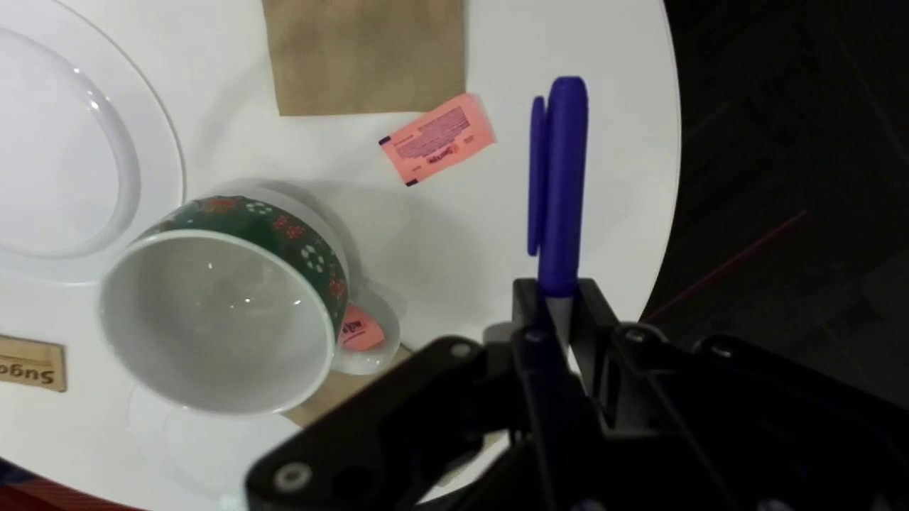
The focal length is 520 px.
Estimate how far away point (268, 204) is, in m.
0.283
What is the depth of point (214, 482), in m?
0.443
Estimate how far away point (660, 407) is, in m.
0.095
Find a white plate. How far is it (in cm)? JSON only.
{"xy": [89, 153], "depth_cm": 30.8}
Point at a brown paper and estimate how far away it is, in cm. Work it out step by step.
Position in the image: (367, 54)
Edges: (271, 57), (464, 54)
Size in the image = √((464 − 271)² + (57 − 54)²) = 193 px
Physical size ≈ 10.6 cm
Distance = focal length × physical size ÷ size in the image = 520 × 10.6 ÷ 193 = 28.6 cm
